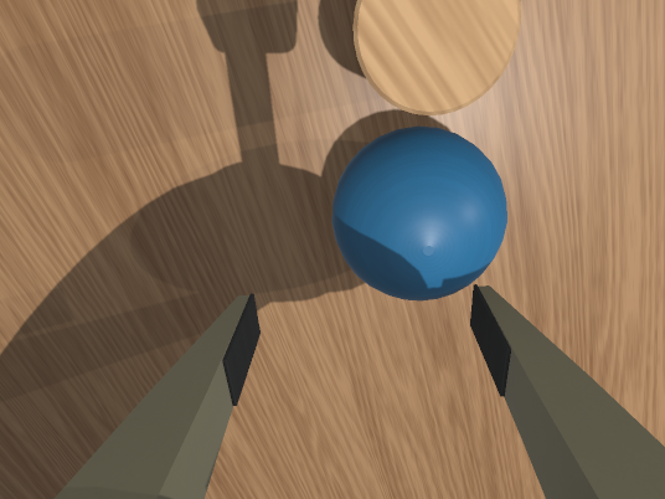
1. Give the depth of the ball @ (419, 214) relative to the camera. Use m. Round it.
0.13 m
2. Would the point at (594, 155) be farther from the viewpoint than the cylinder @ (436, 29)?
yes
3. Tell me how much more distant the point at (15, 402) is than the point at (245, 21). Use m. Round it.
0.10 m
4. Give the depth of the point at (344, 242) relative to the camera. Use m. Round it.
0.15 m
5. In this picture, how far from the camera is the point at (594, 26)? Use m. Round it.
0.16 m
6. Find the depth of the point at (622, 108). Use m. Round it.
0.17 m
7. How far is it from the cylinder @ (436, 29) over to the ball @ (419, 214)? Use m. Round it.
0.05 m
